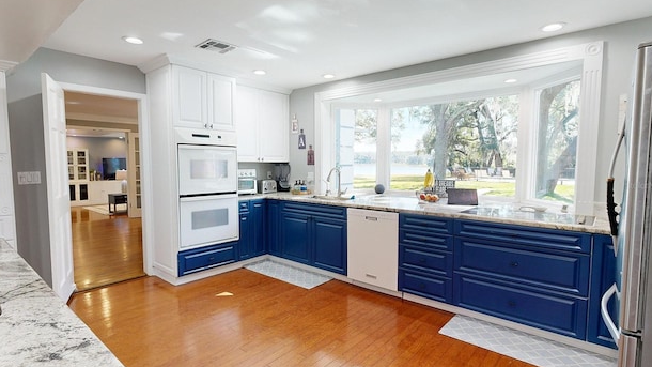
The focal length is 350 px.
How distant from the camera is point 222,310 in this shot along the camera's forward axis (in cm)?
302

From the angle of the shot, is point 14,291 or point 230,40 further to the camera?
point 230,40

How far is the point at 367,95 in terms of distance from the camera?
13.6ft

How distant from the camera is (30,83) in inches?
121

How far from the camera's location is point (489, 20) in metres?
2.54

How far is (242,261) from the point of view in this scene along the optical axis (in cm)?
425

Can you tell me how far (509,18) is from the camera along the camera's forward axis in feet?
8.18

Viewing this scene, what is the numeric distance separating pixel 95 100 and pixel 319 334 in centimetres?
520

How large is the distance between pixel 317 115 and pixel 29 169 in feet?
9.96

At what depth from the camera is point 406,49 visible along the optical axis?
3168 mm

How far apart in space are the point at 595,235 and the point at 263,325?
2.45 metres

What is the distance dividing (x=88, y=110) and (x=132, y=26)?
16.6 feet

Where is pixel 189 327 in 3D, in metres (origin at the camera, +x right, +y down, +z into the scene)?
(-1.07, 1.13, 2.71)

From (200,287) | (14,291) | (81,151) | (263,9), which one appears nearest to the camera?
(14,291)

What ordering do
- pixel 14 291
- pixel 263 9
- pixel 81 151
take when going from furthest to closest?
pixel 81 151, pixel 263 9, pixel 14 291

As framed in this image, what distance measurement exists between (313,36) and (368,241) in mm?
1946

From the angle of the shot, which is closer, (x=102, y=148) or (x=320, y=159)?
(x=320, y=159)

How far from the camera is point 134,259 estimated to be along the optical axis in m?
4.55

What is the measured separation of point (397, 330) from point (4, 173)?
3327 mm

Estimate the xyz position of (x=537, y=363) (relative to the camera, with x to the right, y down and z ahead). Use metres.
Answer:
(1.37, 1.16, 2.25)

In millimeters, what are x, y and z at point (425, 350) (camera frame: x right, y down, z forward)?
(693, 1157, 2405)

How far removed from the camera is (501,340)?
8.27 feet

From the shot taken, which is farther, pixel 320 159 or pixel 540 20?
pixel 320 159
